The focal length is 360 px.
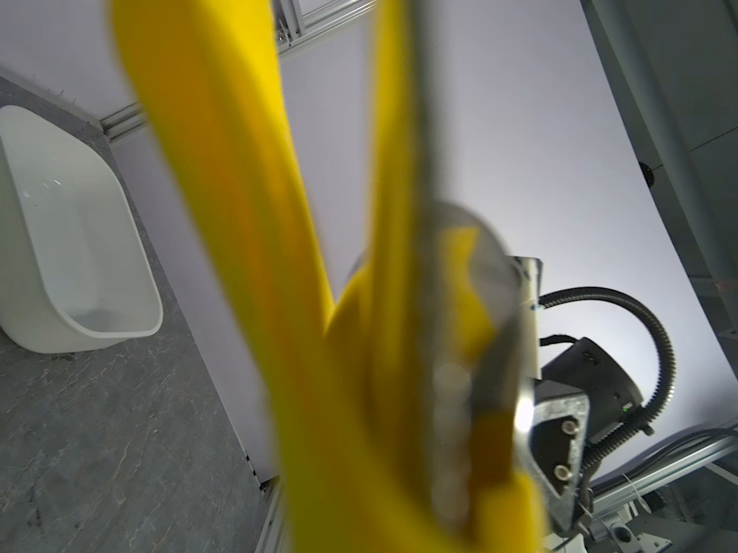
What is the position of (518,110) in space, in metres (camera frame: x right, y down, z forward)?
(0.295, -0.308, 0.717)

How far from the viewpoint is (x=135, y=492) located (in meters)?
0.38

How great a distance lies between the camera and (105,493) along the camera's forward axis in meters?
0.34

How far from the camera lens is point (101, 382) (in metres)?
0.39

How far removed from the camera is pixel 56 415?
328mm

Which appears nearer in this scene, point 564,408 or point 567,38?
point 564,408

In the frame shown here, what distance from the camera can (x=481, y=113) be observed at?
0.71 metres

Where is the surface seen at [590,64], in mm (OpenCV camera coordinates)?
(440, -396, 723)

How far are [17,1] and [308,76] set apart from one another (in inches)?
16.54

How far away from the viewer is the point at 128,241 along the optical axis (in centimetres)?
45.4

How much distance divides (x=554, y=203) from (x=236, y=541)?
0.78 m

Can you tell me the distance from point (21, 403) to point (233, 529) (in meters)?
0.34

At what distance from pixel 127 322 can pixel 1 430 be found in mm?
164

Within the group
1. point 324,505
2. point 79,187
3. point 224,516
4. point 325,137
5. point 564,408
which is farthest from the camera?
point 325,137

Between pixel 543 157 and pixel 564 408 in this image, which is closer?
pixel 564 408

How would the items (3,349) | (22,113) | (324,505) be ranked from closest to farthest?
1. (324,505)
2. (3,349)
3. (22,113)

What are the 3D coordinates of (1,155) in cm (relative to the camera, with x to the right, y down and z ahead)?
(-33.5, -10.3, 30.7)

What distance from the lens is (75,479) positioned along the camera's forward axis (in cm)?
32.1

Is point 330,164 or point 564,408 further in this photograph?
point 330,164

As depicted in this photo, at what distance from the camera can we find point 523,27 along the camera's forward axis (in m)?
0.70

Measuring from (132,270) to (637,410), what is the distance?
1.776ft

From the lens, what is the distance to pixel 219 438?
575 mm

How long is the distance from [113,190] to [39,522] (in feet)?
1.15
